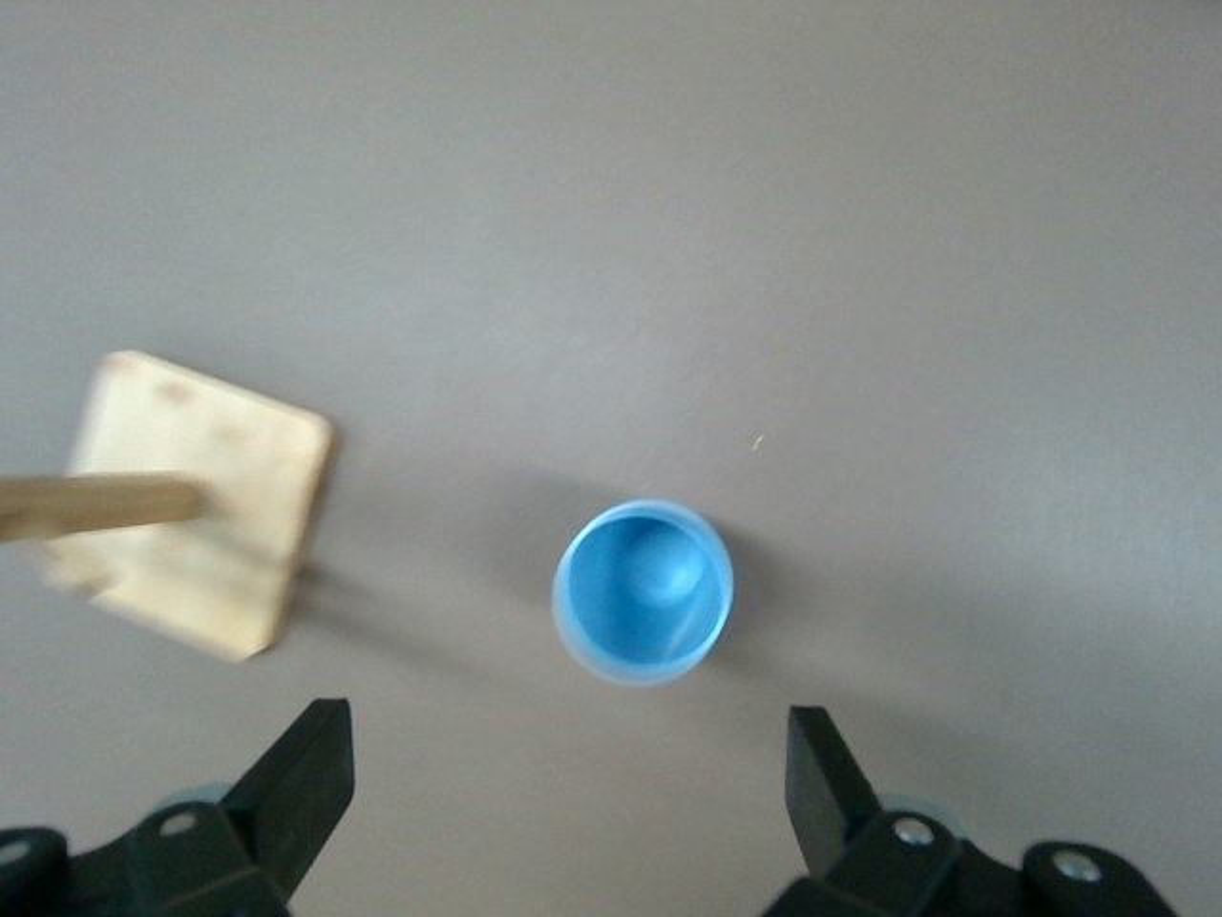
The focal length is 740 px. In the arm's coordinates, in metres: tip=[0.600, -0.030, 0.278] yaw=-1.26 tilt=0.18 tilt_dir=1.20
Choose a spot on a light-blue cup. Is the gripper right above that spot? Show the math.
Light-blue cup: pixel (642, 591)
Going straight down, the gripper lands at: (665, 584)
Error right in the image ≈ -0.014 m
Error up in the image ≈ -0.004 m
Image right, in the arm's axes = (cos(yaw), sin(yaw)) = (cos(-1.26), sin(-1.26)) = (0.306, -0.952)
Image up, in the arm's axes = (-sin(yaw), cos(yaw)) = (0.952, 0.306)
Move = error right × image right + error up × image up = -0.014 × (0.306, -0.952) + (-0.004) × (0.952, 0.306) = (-0.008, 0.012) m
Goal = tip + move = (0.600, -0.030) + (-0.008, 0.012) = (0.592, -0.018) m
Length of the move = √((-0.008)² + 0.012²) = 0.014 m
Lined up (within 0.02 m)? 0.014 < 0.02, so yes
